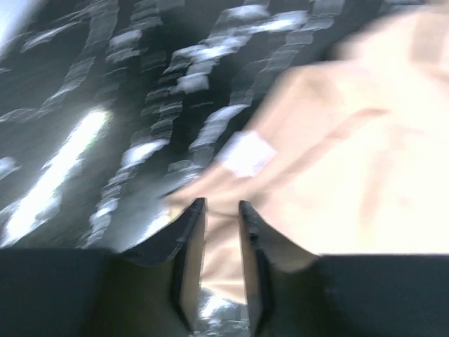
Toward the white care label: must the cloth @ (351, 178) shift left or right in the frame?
left

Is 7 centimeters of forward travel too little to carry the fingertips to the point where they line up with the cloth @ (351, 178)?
yes

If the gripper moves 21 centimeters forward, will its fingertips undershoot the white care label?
no

